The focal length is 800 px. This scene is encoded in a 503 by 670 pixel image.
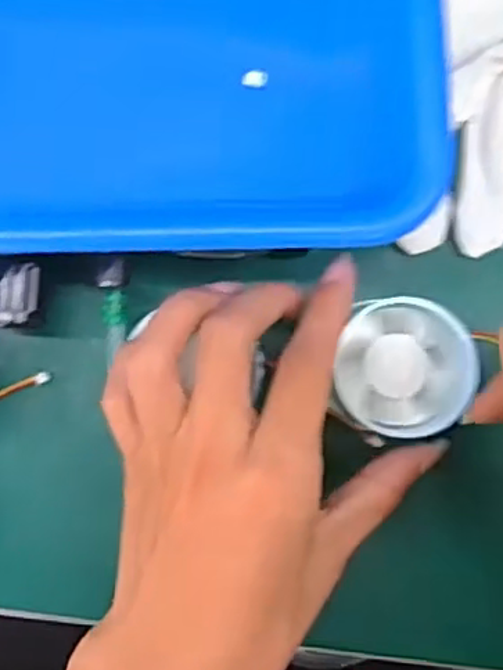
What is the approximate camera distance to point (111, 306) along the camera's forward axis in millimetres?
326

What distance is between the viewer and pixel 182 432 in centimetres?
26.7

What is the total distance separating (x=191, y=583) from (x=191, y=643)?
18 mm

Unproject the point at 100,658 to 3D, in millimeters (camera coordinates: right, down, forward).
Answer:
(-53, 112, 280)

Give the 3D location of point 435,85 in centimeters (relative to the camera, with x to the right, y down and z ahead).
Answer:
(5.9, -8.2, 26.6)

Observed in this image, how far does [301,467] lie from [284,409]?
19 mm

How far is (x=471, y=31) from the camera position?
35.6cm

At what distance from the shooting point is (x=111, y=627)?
280 mm

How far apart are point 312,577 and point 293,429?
0.176 ft

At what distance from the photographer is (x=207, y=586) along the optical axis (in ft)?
0.839

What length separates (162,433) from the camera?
0.266m

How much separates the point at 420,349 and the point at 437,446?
38 millimetres

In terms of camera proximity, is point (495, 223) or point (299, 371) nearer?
point (299, 371)

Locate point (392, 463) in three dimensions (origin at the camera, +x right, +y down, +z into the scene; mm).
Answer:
(49, 45, 297)

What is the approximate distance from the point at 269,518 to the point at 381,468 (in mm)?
63

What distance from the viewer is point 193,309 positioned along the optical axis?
0.888 feet

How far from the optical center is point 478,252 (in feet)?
1.161

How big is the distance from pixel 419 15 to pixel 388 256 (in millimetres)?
112

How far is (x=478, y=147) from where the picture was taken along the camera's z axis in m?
0.351
